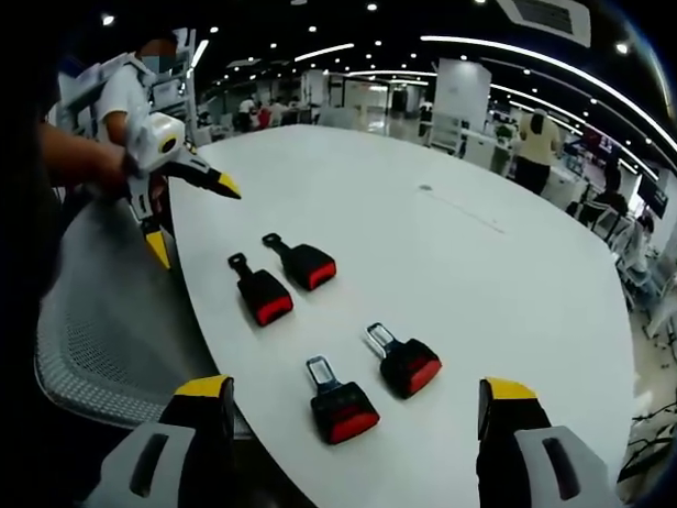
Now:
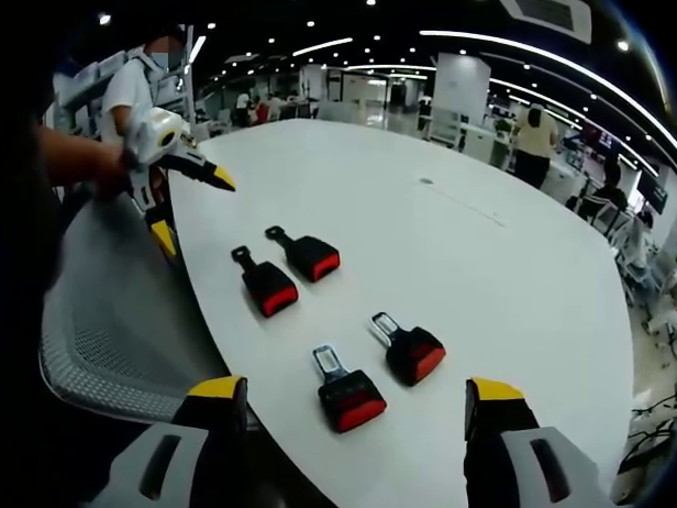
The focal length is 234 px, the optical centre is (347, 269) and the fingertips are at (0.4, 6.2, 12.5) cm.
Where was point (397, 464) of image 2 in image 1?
[390, 476]
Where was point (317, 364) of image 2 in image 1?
[310, 375]
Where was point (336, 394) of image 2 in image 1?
[328, 405]
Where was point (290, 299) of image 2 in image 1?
[285, 308]
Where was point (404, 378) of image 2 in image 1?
[399, 391]
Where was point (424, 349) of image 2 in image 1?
[420, 361]
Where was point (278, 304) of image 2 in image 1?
[273, 313]
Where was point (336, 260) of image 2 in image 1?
[332, 269]
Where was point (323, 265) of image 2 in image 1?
[319, 274]
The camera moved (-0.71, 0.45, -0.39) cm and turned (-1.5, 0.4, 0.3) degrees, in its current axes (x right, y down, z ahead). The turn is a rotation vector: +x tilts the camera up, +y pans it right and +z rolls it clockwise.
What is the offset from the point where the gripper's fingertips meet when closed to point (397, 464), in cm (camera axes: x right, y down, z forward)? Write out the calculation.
Same point in image 1: (390, 476)
Lens distortion: too large to triangulate
Estimated depth ≈ 15.7 cm
Right of the camera ≈ 4.7 cm
Down from the camera ≈ 18.1 cm
From the fingertips = (right, down, depth) - fingertips = (4.7, 18.1, 15.7) - (0.4, 6.2, 12.5) = (4.3, 11.9, 3.2) cm
Between the fingers? no
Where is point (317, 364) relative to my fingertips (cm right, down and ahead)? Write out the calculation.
Same point in image 1: (310, 375)
Lens distortion: small
Without the rotation = (310, 375) rotated by (1.5, -0.4, -0.3) degrees = (309, 368)
Shift in x = 309 - 317 = -8 px, too small to triangulate
Estimated depth ≈ 23.4 cm
Right of the camera ≈ -3.2 cm
Down from the camera ≈ 10.1 cm
From the fingertips = (right, down, depth) - fingertips = (-3.2, 10.1, 23.4) - (0.4, 6.2, 12.5) = (-3.6, 3.9, 10.9) cm
Between the fingers? no
